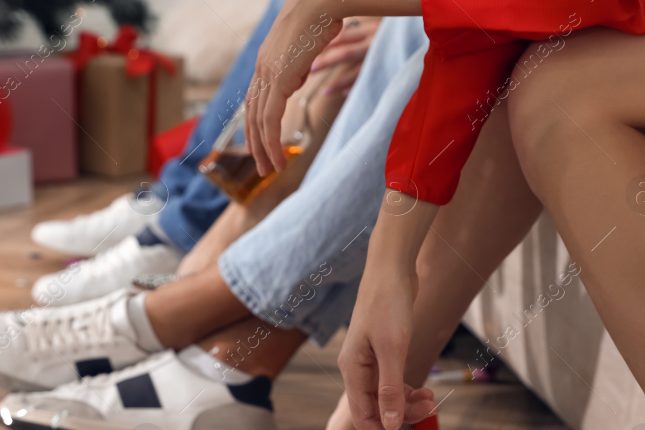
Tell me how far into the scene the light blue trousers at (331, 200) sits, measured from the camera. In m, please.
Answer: 1.35
